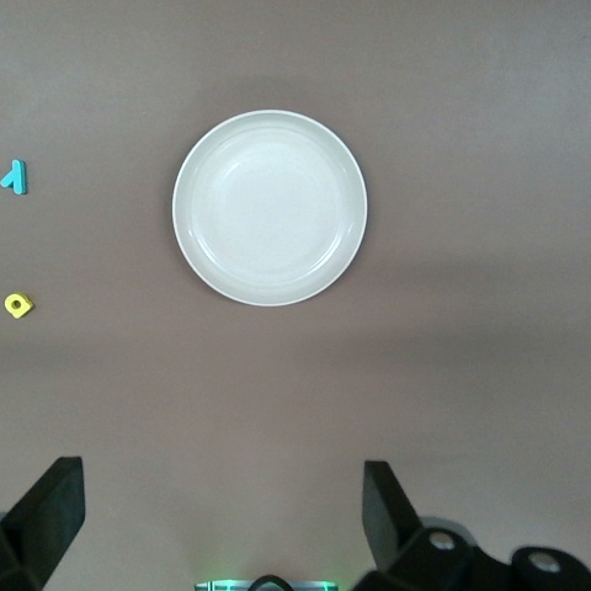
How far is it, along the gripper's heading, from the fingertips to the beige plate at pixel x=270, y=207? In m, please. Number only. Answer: 0.357
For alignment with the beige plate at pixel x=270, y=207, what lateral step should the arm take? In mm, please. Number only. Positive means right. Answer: 26
